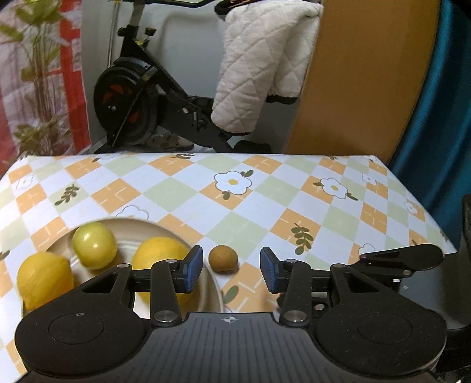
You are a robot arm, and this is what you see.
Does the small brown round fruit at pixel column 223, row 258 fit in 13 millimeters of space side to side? no
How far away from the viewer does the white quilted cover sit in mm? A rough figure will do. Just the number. 500
